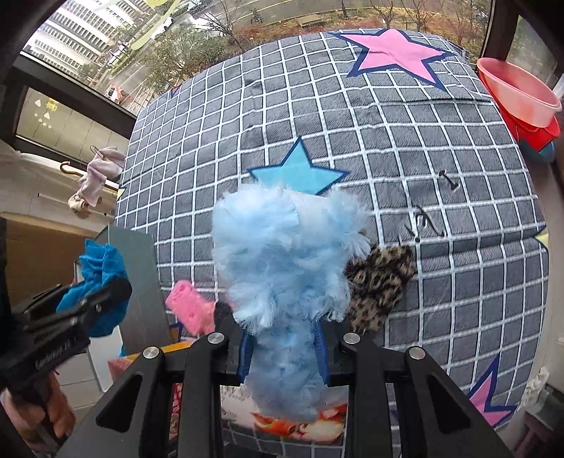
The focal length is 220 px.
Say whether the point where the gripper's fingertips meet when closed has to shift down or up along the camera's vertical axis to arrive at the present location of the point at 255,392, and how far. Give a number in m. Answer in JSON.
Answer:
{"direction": "down", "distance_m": 0.045}

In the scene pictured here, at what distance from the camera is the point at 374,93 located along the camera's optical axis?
239 millimetres

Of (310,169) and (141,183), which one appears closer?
(310,169)

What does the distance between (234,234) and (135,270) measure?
0.940 feet

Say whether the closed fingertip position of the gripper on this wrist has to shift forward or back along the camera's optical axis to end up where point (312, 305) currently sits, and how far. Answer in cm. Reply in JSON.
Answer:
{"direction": "back", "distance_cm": 3.6}

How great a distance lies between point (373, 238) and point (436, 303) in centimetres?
10.7

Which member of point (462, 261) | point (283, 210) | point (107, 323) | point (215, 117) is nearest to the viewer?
point (283, 210)

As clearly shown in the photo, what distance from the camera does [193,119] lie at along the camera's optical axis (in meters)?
0.350

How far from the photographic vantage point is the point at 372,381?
2.06 inches

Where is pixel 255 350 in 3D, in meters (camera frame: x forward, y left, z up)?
(0.092, 0.014, -0.051)

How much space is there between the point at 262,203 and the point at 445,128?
11.21 inches

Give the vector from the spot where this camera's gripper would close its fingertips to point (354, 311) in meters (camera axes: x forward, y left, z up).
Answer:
(0.059, -0.065, -0.029)

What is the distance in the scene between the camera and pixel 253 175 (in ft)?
0.935

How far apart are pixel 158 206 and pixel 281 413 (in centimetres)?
37.3

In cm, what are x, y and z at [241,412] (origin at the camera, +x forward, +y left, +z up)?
(17.8, 4.7, -18.5)

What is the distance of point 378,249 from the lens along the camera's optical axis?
182 mm

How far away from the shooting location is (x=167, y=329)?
0.295 metres

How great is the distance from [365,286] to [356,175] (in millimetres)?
130

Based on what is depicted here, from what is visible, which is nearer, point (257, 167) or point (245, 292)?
point (245, 292)

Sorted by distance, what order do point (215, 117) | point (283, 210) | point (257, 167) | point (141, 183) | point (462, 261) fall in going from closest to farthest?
point (283, 210) < point (462, 261) < point (257, 167) < point (215, 117) < point (141, 183)

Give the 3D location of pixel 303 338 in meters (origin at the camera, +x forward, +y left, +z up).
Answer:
(0.093, -0.009, -0.045)

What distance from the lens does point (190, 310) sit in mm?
266

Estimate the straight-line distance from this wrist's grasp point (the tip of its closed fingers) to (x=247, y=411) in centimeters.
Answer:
15.7

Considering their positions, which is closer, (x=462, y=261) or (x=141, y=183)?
(x=462, y=261)

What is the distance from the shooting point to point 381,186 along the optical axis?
0.227 meters

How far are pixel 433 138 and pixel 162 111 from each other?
549mm

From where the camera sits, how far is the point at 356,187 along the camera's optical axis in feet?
0.780
